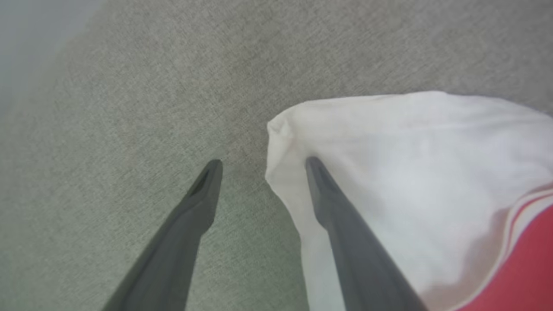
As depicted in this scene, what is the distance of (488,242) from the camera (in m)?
0.103

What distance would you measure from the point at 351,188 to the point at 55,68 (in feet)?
0.664

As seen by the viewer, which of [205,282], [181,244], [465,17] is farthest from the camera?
[205,282]

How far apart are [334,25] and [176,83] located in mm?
90

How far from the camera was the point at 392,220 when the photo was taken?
10.8cm

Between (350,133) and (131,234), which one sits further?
(131,234)

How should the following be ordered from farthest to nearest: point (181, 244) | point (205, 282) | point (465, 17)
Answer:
point (205, 282), point (465, 17), point (181, 244)

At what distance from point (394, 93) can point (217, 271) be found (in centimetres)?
13.8

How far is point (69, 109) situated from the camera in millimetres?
132

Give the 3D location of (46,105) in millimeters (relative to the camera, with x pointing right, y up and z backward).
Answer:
(-157, 29, -136)

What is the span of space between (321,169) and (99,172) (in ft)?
0.444

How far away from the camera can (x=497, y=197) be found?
0.334 ft

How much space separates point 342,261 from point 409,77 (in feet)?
0.303

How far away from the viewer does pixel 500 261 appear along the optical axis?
0.326 feet

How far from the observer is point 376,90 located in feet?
0.346

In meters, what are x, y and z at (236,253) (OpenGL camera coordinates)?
(-0.023, -0.061, -0.120)

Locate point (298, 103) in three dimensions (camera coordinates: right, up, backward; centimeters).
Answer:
(1.1, 2.3, -11.0)

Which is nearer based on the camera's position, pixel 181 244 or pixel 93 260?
pixel 181 244

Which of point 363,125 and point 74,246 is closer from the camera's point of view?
point 363,125

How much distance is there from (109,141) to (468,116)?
7.82 inches

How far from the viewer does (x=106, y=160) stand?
0.418 ft

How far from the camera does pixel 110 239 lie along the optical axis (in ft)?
0.428

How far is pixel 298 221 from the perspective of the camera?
0.114m
